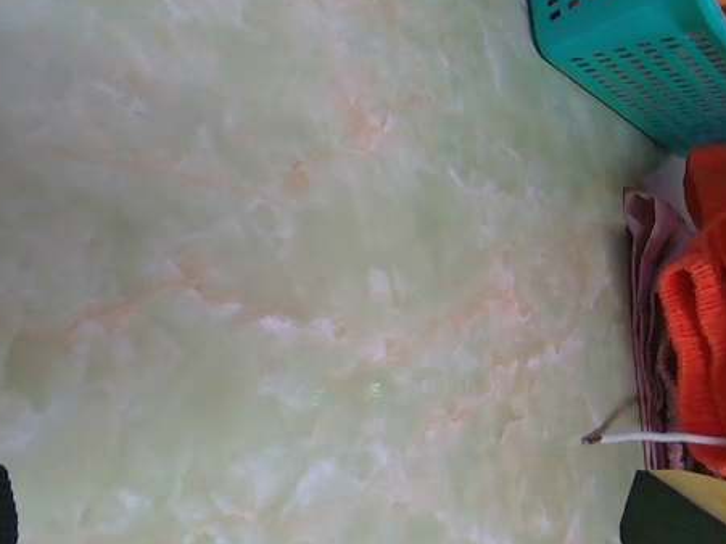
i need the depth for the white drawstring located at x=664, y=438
16.2 inches
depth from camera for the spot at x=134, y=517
6.5 inches
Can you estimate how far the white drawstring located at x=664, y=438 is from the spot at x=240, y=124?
13.3 inches
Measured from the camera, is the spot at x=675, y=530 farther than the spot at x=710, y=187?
no
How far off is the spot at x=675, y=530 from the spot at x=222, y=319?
5.7 inches
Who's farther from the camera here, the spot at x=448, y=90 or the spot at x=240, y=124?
the spot at x=448, y=90
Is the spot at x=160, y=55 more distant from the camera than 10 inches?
no
